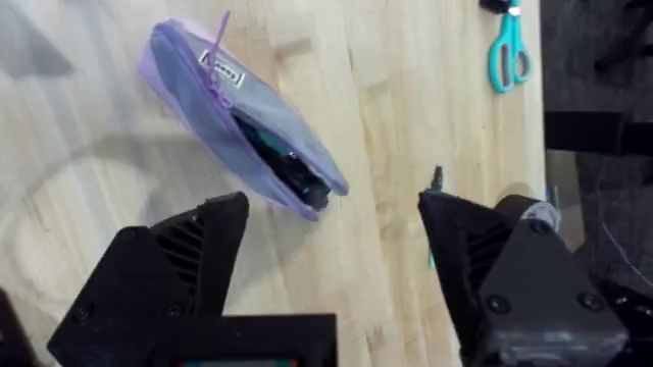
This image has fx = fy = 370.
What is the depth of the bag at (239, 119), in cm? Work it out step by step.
Real size ≈ 21.0 cm
Opposite edges: (168, 20), (312, 219)
Size in the image = √((312 - 168)² + (219 - 20)²) = 246 px
Depth = focal length · real size / size in the image = 370 · 21.0 / 246 = 31.6 cm
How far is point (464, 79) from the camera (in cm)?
50.4
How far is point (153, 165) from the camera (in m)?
0.365
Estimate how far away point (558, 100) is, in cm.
181.8
